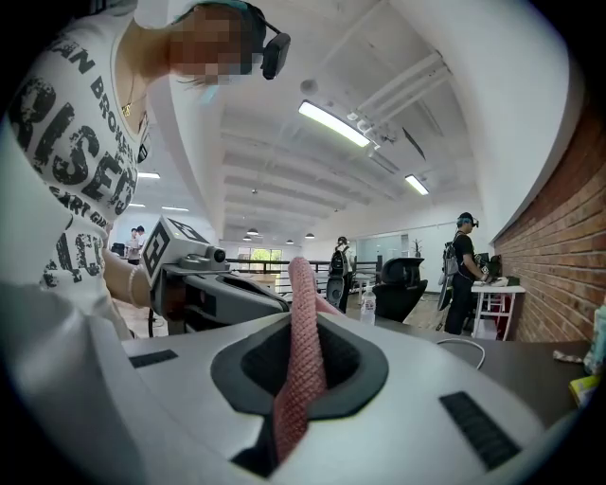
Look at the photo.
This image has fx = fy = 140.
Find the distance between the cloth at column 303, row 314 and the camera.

8.6cm

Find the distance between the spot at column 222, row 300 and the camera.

10.1cm

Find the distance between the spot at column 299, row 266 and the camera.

11.2cm

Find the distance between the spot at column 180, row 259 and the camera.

12.7cm

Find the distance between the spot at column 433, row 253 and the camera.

362.6cm

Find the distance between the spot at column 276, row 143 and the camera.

252.6cm

